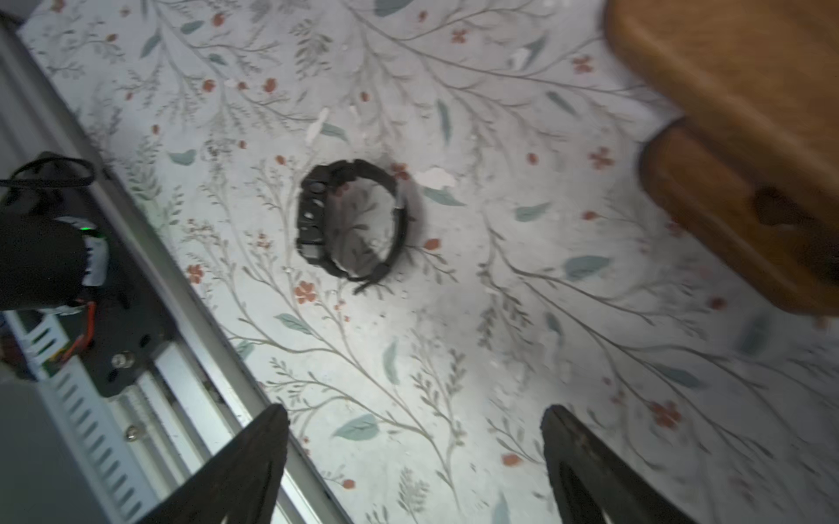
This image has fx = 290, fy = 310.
**Question:** What do the fingertips have to move, sideways, up/down and forward/back, to reach the chunky black watch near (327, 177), in millimetres? No need to be exact.
**Answer:** left by 53 mm; up by 50 mm; forward by 111 mm

